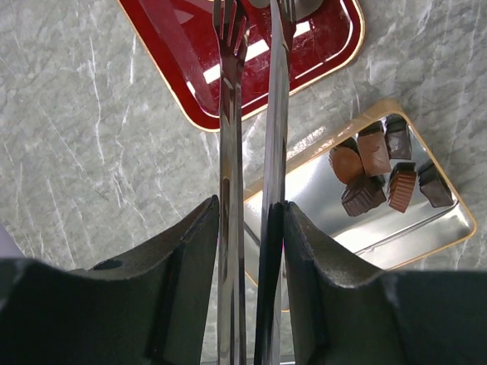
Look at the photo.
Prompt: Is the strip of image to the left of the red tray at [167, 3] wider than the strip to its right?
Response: no

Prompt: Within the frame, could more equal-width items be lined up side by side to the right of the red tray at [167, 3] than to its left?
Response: yes

